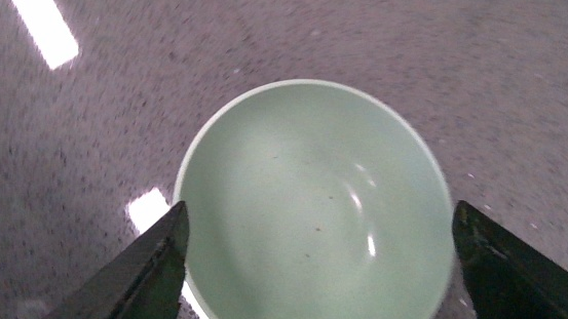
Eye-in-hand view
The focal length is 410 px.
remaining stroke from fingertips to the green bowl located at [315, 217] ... 4.0 inches
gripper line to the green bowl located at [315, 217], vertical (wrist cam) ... 3.9 inches down
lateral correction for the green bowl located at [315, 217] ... Right
